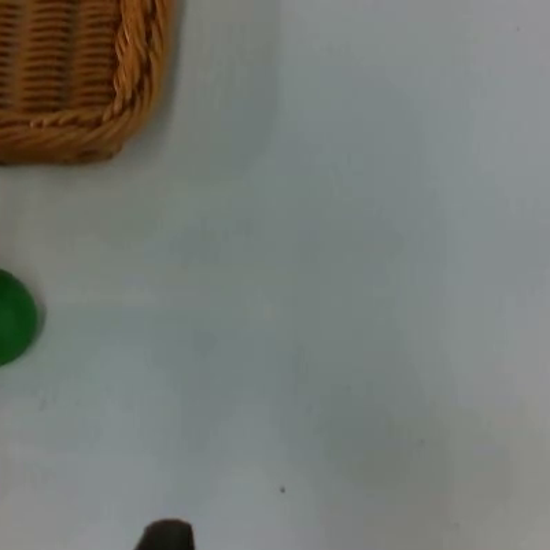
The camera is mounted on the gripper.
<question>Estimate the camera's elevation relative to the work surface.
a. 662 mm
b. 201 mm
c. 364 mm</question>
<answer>c</answer>
